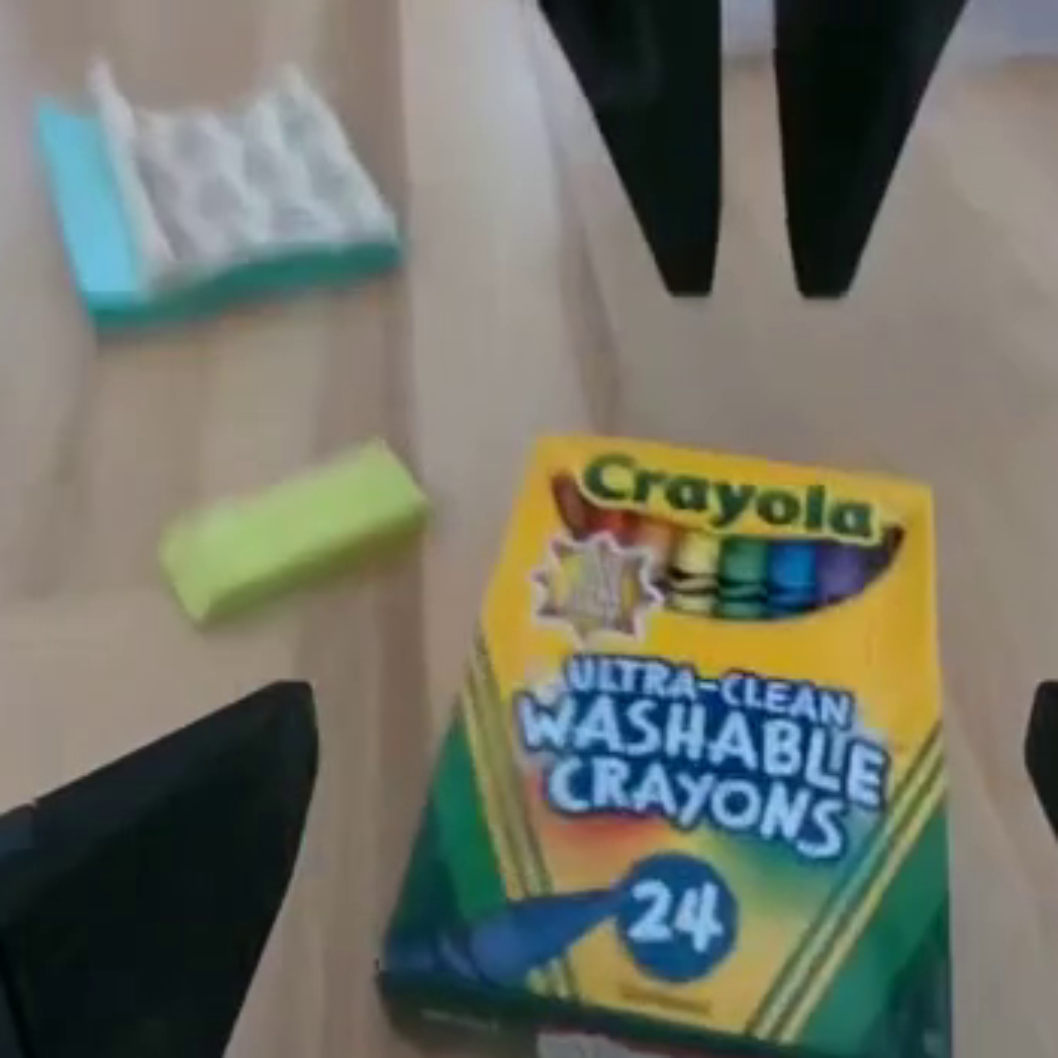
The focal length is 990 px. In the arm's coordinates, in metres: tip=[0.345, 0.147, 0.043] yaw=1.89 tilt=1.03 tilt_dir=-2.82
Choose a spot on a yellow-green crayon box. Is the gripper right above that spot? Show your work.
Yellow-green crayon box: at (671, 920)
Where the gripper would land: (656, 823)
Offset right in the image ≈ 0.001 m
Offset up in the image ≈ -0.013 m
Image right, in the arm's axes = (cos(yaw), sin(yaw)) = (cos(1.89), sin(1.89)) = (-0.314, 0.949)
Image up, in the arm's axes = (-sin(yaw), cos(yaw)) = (-0.949, -0.314)
Move = offset right · image right + offset up · image up = 0.001 · (-0.314, 0.949) + (-0.013) · (-0.949, -0.314) = (0.012, 0.005) m
Target = tip + move = (0.345, 0.147) + (0.012, 0.005) = (0.357, 0.152) m
Length of the move = √(0.012² + 0.005²) = 0.013 m
Lined up (within 0.02 m)? 0.013 < 0.02, so yes
